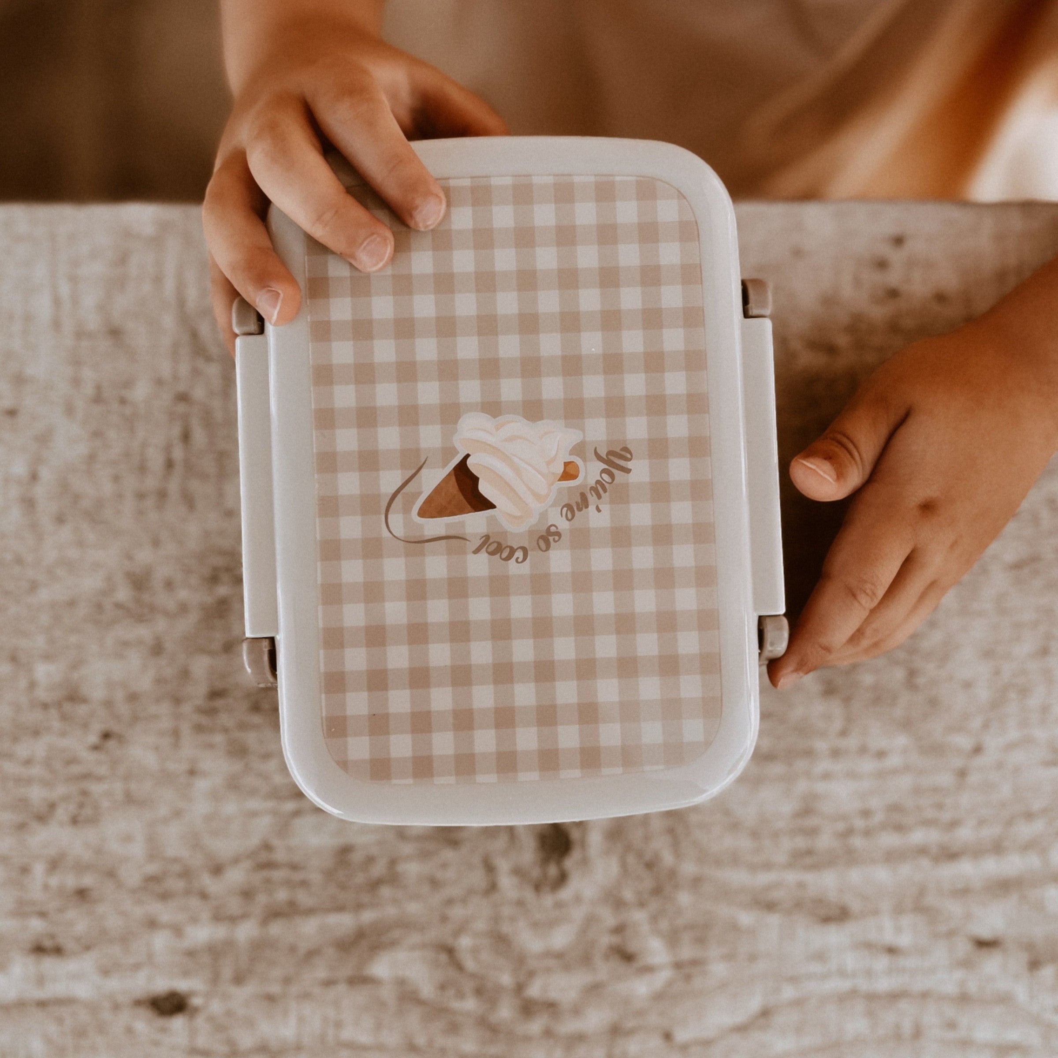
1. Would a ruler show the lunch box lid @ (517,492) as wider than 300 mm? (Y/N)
N
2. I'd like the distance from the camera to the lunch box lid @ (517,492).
It's 325 mm away.
